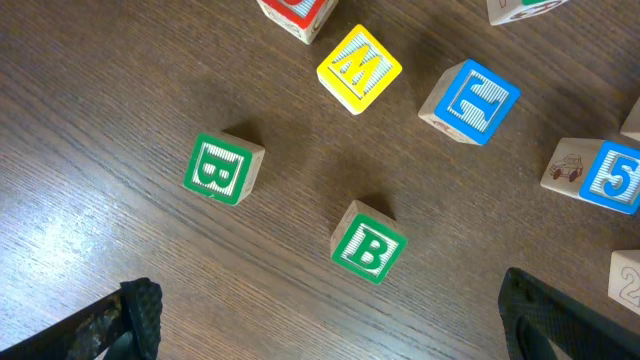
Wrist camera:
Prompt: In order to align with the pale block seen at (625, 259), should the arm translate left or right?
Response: That's right.

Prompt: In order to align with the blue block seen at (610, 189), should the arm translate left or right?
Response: That's right.

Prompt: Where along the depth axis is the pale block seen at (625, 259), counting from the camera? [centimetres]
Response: Somewhere near 18.5 cm.

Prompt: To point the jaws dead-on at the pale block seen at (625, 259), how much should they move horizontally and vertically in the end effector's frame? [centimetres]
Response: It's 17.6 cm right and 5.0 cm down in the gripper's frame.

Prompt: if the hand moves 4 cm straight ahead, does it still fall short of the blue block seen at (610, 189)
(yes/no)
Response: yes

